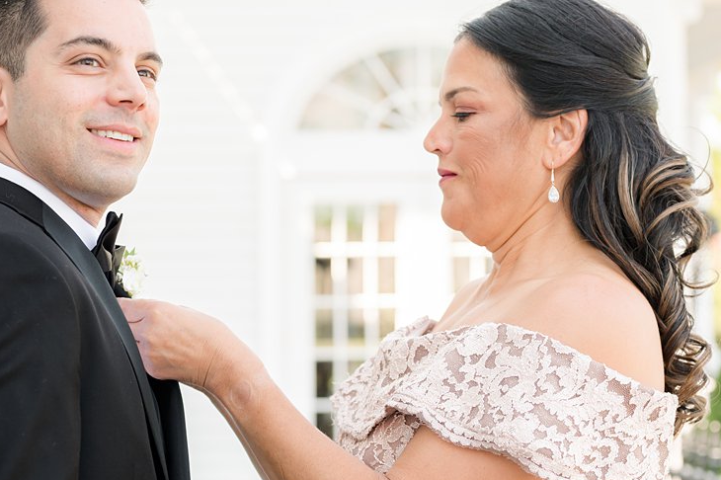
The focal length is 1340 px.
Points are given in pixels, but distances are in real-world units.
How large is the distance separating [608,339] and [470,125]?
0.44 meters

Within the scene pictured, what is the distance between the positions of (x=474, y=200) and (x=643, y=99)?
33 cm

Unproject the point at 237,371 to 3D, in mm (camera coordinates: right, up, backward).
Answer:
(-174, -186, -1882)

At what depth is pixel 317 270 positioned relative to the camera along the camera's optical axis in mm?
11829

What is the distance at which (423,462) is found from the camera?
2043 millimetres

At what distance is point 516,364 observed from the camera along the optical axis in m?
2.11

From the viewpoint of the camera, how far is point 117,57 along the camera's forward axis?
1.86 meters

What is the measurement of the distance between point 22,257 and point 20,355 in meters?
0.12

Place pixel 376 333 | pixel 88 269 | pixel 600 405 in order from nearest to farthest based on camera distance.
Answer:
pixel 88 269 < pixel 600 405 < pixel 376 333

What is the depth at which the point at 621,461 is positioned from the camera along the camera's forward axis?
213cm

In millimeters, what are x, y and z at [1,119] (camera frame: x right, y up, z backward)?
(-492, 165, -1842)

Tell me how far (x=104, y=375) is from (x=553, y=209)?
1.00 meters

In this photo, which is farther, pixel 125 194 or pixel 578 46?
pixel 578 46

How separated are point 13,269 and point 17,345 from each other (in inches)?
3.6

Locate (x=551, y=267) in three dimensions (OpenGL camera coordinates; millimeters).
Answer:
(323, -46, -2275)

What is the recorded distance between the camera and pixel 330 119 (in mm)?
12011

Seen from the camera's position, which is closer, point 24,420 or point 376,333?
point 24,420

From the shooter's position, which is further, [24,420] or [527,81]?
[527,81]

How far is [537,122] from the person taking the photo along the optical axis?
2275mm

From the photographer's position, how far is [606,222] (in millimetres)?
2269

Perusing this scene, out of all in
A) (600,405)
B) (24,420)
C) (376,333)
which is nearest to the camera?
(24,420)

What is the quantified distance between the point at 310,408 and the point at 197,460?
3.54ft

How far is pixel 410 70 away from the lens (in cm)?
1206
